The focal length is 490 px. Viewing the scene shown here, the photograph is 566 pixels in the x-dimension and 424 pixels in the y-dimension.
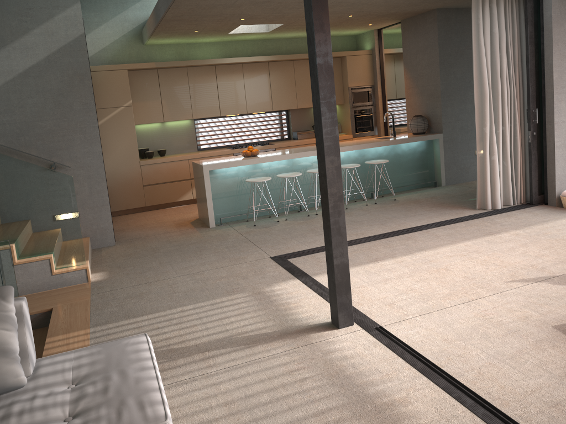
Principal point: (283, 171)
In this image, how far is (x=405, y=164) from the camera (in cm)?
824

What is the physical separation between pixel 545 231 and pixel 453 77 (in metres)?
3.61

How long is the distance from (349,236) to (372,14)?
399cm

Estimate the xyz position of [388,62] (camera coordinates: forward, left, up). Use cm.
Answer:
(1035, -224, 231)

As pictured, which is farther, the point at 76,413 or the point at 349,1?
the point at 349,1

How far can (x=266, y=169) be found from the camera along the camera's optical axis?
735cm

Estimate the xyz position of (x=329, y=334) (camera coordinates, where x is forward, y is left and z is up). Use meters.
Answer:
(3.44, -0.33, -1.15)

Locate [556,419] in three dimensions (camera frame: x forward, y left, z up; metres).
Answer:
(2.39, -1.34, -1.22)

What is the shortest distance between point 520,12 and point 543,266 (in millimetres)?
3628

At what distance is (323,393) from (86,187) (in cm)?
463

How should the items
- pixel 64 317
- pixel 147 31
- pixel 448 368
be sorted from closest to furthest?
pixel 448 368, pixel 64 317, pixel 147 31

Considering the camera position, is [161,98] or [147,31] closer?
[147,31]

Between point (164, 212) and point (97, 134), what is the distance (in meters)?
2.45

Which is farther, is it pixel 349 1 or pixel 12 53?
pixel 349 1

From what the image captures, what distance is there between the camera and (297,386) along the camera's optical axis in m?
2.85

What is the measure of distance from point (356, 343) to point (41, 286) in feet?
11.0

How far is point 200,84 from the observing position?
8.97 m

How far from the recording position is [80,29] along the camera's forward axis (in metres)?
6.12

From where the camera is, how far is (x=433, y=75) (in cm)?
829

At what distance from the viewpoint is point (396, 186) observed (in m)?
8.21

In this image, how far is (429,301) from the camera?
12.7 feet

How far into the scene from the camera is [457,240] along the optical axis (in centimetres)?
536

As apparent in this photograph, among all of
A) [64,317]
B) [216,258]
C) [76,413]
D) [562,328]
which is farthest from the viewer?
[216,258]
